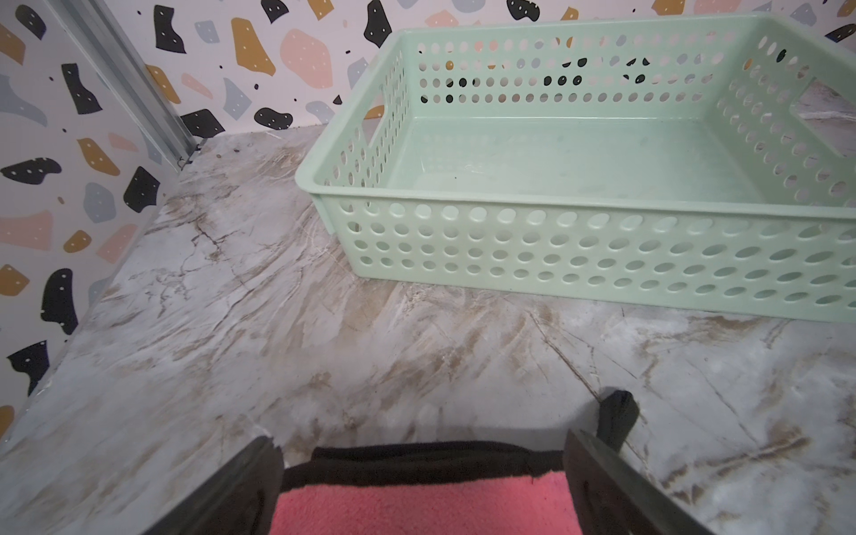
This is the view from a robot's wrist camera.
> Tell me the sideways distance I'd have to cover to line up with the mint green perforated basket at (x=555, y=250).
2.9 in to the right.
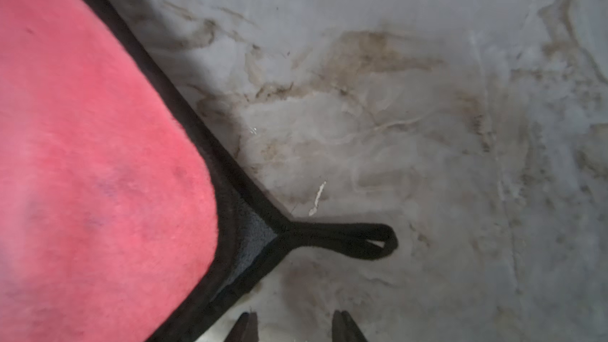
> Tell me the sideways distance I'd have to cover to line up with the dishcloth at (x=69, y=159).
3.6 in to the left.
